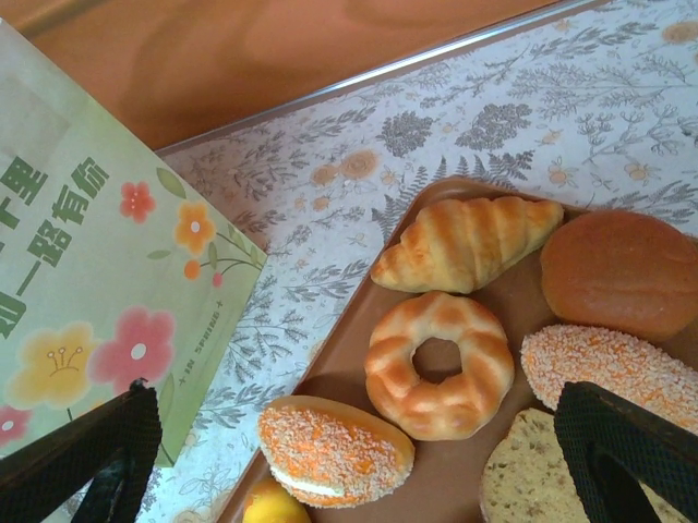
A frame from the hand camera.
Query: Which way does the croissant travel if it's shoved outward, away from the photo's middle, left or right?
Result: Right.
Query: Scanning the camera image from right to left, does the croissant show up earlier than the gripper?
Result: Yes.
